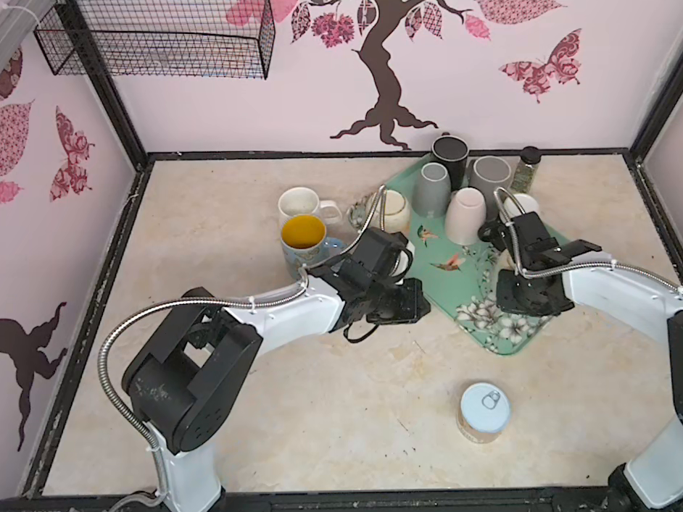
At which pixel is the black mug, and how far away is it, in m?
(450, 149), 1.111 m
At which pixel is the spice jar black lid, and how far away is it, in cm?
(523, 179), 112.6 cm
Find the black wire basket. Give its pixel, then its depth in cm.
(131, 9), 95.0 cm
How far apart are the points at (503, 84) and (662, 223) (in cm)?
47.4
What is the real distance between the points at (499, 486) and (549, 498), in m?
0.073
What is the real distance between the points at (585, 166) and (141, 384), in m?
1.064
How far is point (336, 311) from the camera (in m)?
0.654
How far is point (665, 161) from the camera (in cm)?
119.7
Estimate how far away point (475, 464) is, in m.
0.816
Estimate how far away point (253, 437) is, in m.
0.839
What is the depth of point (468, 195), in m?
1.029
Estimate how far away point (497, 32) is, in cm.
105.8
